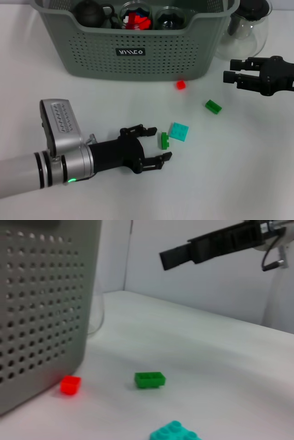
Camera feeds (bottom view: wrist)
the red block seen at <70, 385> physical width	1.9 centimetres.
